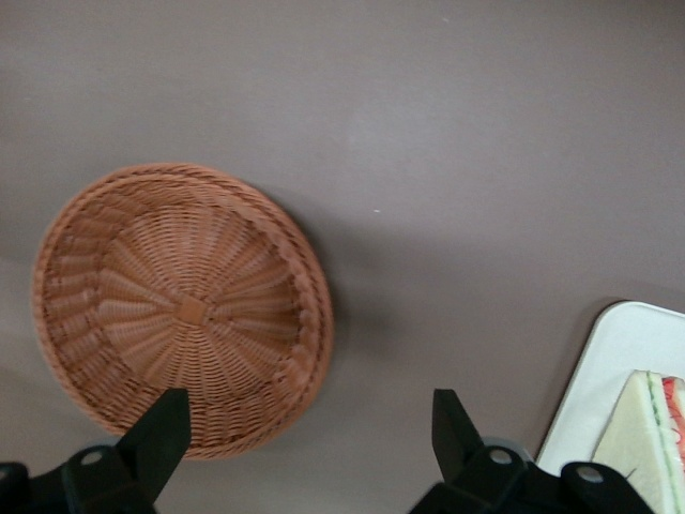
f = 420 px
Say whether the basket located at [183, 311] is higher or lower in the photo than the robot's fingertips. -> higher
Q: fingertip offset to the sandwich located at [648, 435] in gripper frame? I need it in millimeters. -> right by 296, down by 144, forward by 199
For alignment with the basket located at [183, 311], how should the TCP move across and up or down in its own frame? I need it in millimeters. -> left by 155, down by 42
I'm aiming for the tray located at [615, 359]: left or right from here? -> right
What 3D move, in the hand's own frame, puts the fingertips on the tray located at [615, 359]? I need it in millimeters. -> right by 291, down by 89, forward by 247
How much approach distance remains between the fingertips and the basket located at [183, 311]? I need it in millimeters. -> 265
